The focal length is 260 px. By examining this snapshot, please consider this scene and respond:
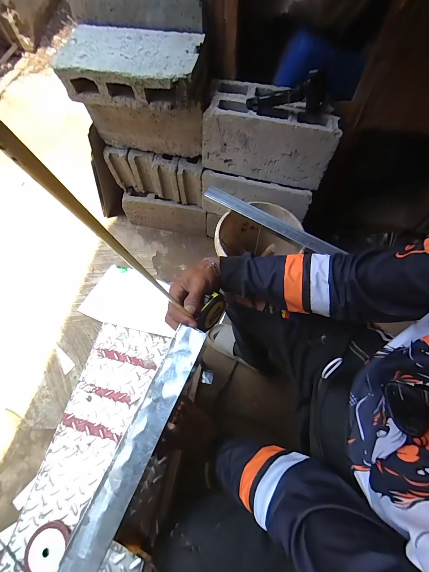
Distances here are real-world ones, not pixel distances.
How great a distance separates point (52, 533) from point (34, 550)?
0.04m

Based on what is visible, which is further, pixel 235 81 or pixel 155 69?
pixel 235 81

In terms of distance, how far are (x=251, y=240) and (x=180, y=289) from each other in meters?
0.71

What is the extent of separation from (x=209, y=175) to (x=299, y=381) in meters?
0.72

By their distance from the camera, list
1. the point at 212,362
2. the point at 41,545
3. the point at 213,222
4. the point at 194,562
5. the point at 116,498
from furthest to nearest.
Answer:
the point at 213,222, the point at 212,362, the point at 41,545, the point at 194,562, the point at 116,498

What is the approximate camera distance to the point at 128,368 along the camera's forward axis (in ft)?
2.33

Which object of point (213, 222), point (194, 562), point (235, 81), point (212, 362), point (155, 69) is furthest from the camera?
point (213, 222)

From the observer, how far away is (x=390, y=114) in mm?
867

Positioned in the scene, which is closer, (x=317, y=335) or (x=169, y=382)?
(x=169, y=382)

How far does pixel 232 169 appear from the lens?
2.919ft

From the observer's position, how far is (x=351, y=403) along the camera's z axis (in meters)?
0.39

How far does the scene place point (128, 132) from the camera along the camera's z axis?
2.972ft

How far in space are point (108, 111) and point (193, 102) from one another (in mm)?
291

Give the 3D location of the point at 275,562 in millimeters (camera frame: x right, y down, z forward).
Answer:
(92, 419, 387)

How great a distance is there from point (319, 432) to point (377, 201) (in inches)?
44.72

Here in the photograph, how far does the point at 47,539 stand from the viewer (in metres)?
0.55

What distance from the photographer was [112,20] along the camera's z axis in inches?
29.01

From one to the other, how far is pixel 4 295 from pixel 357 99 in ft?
4.96

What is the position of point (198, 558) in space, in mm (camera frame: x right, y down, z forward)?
(-25, 417, 390)

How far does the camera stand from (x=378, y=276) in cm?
34.5

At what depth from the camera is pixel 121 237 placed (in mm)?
1269

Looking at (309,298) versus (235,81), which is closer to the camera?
(309,298)

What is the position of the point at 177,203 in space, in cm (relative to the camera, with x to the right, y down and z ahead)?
(-16.3, -35.9, 111.2)
